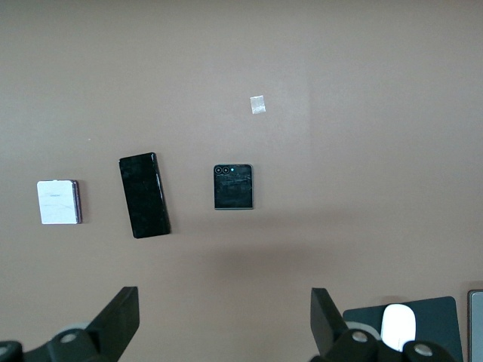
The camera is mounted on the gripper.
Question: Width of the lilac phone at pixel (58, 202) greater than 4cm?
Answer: yes

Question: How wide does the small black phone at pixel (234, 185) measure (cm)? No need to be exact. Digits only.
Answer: 7

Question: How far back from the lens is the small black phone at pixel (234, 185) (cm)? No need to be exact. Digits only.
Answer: 54

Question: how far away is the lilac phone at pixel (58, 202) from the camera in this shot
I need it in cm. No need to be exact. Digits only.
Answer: 56

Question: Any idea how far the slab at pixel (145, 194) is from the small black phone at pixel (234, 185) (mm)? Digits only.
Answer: 171

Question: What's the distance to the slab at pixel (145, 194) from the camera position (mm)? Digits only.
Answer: 555

